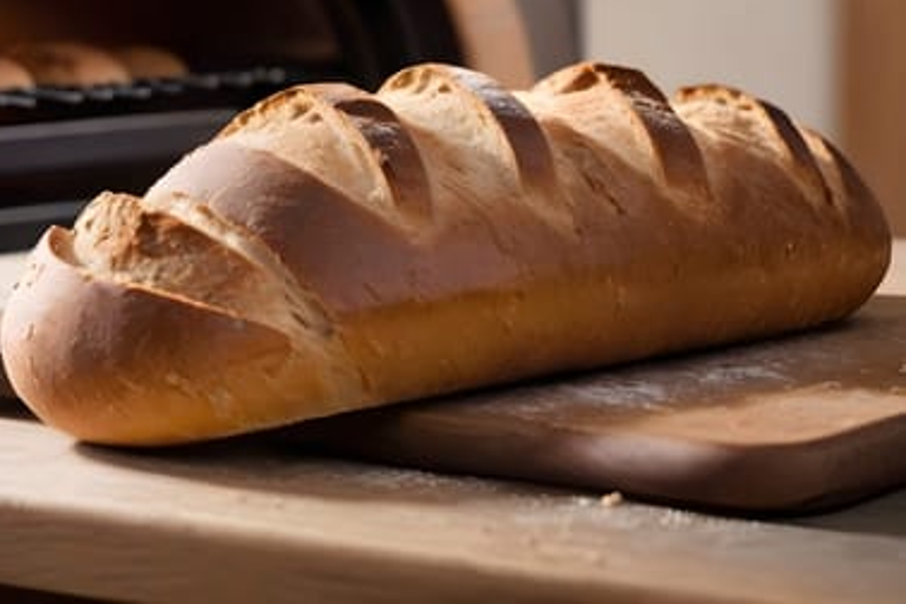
[request] Give the 3D distance separating the spot at pixel (645, 298) and the loaf of bread at (435, 252).
[reply] Looks like 8.5 cm.
[request] how far away is the loaf of bread at (435, 252) from the camera in this shot
[reply] Close to 114.8 cm.
[request] Is the spot at pixel (636, 161) out past 50 cm from the camera? True or false?
[reply] true
[request] Tell me the distance from the viewpoint to the spot at pixel (619, 276).
[reply] Estimated at 118.4 cm.
